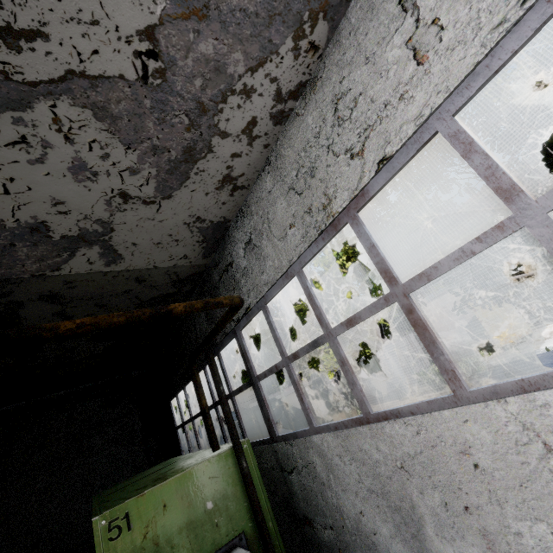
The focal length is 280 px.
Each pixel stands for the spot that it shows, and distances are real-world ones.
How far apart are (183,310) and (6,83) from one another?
2755 millimetres

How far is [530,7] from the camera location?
6.74ft

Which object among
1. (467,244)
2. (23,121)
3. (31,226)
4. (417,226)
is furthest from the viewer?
(417,226)

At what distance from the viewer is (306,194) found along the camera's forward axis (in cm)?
409

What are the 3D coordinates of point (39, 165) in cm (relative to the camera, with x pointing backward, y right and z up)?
(-341, -293, 137)

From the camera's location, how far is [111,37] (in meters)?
2.66

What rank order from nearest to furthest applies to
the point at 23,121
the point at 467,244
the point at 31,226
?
1. the point at 467,244
2. the point at 23,121
3. the point at 31,226

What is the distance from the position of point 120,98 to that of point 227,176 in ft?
6.23

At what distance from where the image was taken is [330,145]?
143 inches

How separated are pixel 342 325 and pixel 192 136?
11.1 feet

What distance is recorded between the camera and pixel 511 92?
438 cm

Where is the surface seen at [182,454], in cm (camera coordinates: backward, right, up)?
(-1120, -380, -719)

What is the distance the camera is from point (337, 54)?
342 cm

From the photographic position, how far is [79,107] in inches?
120

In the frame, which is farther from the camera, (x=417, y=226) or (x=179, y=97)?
(x=417, y=226)

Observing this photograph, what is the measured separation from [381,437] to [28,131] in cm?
545

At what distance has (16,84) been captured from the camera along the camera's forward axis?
2.69m

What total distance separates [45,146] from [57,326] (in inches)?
94.8

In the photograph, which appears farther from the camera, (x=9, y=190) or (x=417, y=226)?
(x=417, y=226)

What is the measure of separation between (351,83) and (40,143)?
146 inches

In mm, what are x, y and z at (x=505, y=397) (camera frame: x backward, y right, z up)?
(-2408, 1991, -1057)

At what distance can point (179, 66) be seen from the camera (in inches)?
122

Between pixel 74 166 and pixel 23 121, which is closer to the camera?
pixel 23 121
